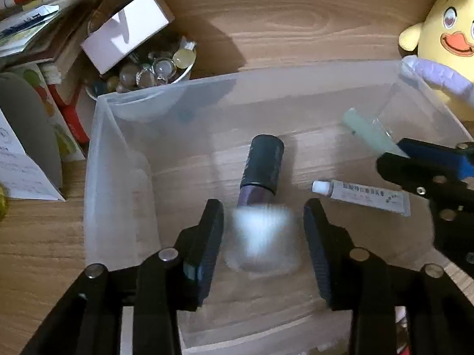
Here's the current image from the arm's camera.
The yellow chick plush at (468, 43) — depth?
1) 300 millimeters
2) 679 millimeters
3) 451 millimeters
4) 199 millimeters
4) 199 millimeters
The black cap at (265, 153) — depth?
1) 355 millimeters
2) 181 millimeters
2) 181 millimeters
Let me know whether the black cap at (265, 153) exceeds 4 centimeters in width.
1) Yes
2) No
2) No
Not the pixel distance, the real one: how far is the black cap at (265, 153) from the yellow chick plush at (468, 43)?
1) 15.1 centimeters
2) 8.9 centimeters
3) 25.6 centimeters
3) 25.6 centimeters
